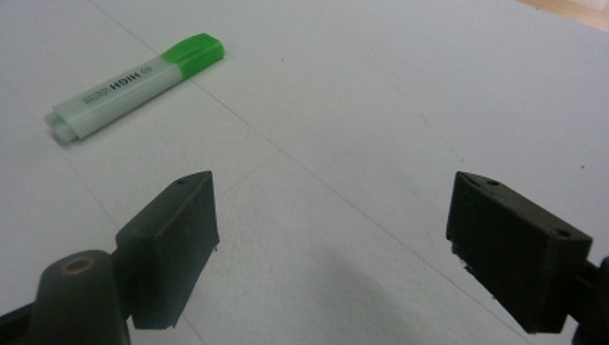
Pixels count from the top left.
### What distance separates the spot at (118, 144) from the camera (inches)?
roughly 7.3 inches

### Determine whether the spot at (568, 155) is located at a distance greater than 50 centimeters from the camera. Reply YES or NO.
NO

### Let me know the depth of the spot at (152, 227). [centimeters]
roughly 6.6 centimeters

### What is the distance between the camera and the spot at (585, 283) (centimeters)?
roughly 6.3 centimeters

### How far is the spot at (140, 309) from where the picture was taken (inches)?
roughly 2.7 inches

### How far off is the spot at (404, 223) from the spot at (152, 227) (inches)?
roughly 5.0 inches

